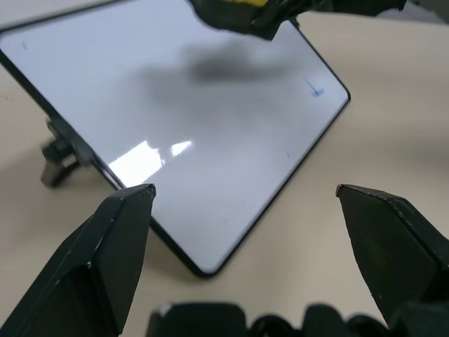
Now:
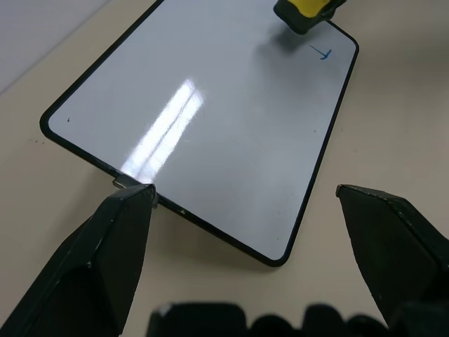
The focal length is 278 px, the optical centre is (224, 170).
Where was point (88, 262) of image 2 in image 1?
on the gripper
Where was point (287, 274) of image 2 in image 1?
[216, 294]
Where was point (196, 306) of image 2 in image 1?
on the gripper
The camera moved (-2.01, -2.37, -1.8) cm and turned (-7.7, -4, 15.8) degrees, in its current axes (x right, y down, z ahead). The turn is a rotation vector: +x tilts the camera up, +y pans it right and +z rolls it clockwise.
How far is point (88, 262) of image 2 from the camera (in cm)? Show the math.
In image 1: it moves with the camera, so can't triangulate
Estimated depth ≈ 5.8 cm
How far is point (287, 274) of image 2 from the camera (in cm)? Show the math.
In image 1: (216, 294)
Lens distortion: small
With the camera's turn undone = (216, 294) rotated by (7.7, 4, -15.8) degrees = (263, 247)
Parallax in y = 247 - 274 = -27 px
Pixels from centre = 247 - 170 = 77 px
Depth = (focal length * move down - pixels from centre * move ahead) / parallax = (278 * (-2.37) - 77 * (-1.8)) / (-27) = (-658.86 - (-138.6)) / (-27) = -520.26 / (-27) = 19.3 cm
